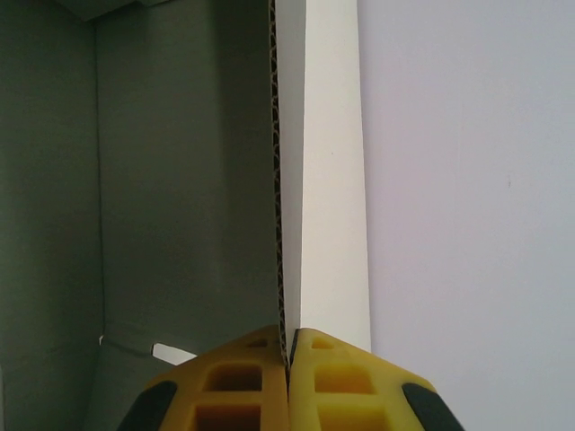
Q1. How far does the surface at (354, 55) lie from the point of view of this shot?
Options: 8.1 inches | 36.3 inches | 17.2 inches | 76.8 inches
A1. 17.2 inches

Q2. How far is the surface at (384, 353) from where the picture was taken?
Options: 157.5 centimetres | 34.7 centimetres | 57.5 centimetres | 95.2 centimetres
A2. 57.5 centimetres

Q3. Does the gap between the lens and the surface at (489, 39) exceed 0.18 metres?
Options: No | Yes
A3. Yes

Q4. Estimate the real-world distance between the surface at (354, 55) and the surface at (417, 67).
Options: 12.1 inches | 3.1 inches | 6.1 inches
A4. 3.1 inches

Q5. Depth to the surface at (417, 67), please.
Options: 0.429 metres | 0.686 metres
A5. 0.429 metres

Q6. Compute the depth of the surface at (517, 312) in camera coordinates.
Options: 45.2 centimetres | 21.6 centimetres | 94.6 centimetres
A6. 45.2 centimetres

